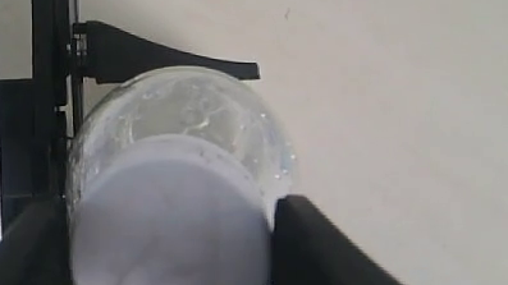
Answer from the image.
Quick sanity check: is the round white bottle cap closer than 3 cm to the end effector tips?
yes
